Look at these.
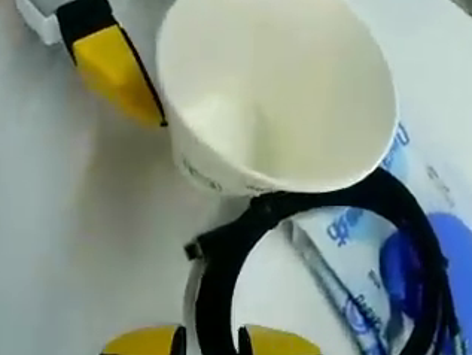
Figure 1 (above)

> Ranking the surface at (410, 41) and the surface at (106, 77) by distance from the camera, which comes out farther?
The surface at (410, 41)
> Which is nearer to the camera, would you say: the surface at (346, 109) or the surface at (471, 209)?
The surface at (346, 109)
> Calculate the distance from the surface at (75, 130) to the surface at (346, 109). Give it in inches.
Approximately 5.1 inches
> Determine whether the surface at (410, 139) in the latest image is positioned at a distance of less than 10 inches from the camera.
Yes
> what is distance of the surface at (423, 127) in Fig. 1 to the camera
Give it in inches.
Approximately 8.8 inches
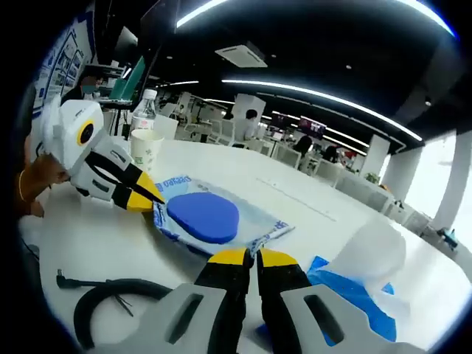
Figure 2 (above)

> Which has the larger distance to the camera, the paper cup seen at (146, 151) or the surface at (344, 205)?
The surface at (344, 205)
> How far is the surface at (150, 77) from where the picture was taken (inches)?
Approximately 145.3 inches
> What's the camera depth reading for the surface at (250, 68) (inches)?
Approximately 136.8 inches
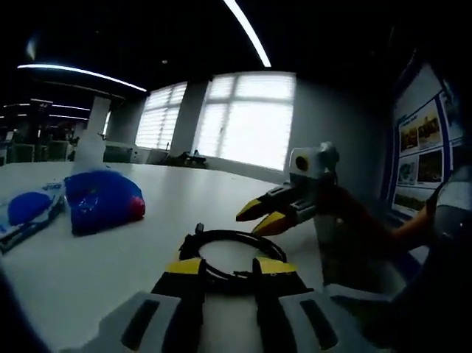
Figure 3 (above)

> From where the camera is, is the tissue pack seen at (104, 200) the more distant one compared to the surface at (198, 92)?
No
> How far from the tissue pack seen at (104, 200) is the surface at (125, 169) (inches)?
Approximately 24.5 inches
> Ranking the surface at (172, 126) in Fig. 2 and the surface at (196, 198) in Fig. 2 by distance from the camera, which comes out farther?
The surface at (172, 126) in Fig. 2
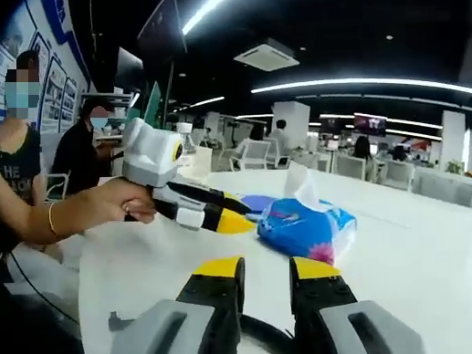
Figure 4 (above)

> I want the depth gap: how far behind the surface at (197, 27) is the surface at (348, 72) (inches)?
Approximately 22.5 inches
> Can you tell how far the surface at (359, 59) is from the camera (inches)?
Approximately 100.5 inches
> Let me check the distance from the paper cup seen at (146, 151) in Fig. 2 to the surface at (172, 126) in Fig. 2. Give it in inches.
Approximately 76.7 inches
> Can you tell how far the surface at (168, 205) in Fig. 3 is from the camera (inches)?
Approximately 12.7 inches
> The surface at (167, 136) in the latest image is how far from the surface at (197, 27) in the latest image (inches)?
Approximately 138.9 inches
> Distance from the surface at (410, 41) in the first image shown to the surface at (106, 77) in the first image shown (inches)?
Approximately 11.7 inches
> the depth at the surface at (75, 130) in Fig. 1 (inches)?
Approximately 5.8 inches
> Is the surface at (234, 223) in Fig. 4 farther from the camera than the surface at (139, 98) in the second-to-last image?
No
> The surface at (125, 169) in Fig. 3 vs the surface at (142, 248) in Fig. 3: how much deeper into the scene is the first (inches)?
Approximately 19.7 inches
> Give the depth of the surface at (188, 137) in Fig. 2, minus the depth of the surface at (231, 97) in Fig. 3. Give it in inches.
55.5 inches
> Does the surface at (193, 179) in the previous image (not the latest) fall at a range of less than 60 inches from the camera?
Yes
